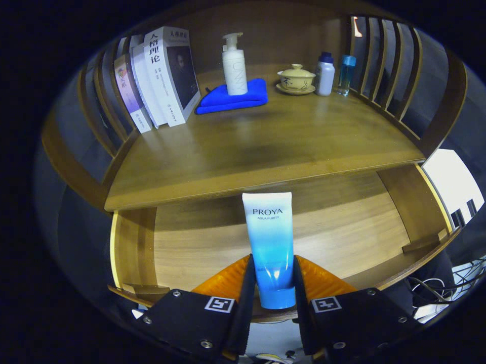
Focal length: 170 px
### Which has the larger distance to the camera, the blue-and-white cosmetic tube at (269, 237) or the wooden countertop at (258, 147)?
The wooden countertop

### Tell me how far into the scene the saucer at (296, 92) sits, measured from the camera. No need to be exact.
285 mm

### How far away from the viewer does the small blue bottle at (346, 74) sit? No need to be exact.
253 mm

